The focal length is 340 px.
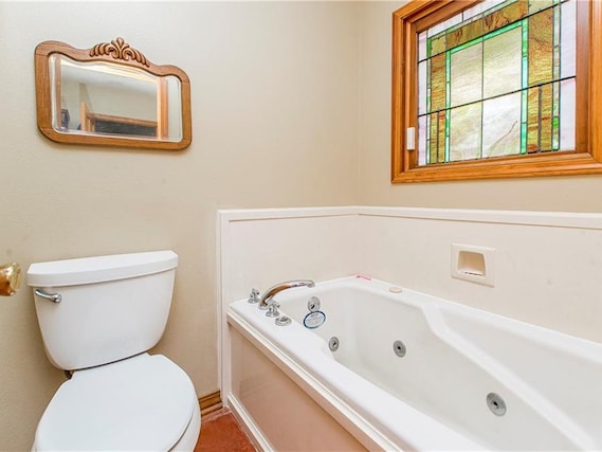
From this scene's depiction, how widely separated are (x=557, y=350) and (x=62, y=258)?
1706mm

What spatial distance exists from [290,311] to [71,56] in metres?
1.29

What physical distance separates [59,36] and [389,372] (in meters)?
1.83

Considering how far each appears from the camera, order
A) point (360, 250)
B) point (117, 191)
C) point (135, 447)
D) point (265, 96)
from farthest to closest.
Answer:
1. point (360, 250)
2. point (265, 96)
3. point (117, 191)
4. point (135, 447)

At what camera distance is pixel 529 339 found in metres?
1.12

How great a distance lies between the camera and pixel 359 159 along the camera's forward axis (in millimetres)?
1948

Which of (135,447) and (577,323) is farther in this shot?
(577,323)

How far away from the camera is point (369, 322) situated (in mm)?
1654

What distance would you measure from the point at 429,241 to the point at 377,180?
0.47m

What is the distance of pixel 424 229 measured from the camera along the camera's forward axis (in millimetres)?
1561

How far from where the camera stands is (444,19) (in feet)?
4.97

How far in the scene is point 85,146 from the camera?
4.10 feet

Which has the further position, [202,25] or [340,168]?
[340,168]

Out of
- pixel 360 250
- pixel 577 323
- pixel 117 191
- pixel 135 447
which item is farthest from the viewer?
pixel 360 250

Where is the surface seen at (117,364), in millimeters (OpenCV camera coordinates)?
(-616, 469, 1164)

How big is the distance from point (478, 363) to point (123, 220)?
1419 millimetres

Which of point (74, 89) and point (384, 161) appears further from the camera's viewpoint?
point (384, 161)

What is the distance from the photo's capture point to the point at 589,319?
1066mm

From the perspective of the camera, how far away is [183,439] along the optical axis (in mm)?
867

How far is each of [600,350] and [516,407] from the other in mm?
311

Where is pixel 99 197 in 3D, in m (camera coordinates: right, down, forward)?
(-0.75, -0.11, 1.28)

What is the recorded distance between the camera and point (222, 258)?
1.53 metres

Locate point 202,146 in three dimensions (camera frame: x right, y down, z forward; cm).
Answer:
(-42, -34, 147)
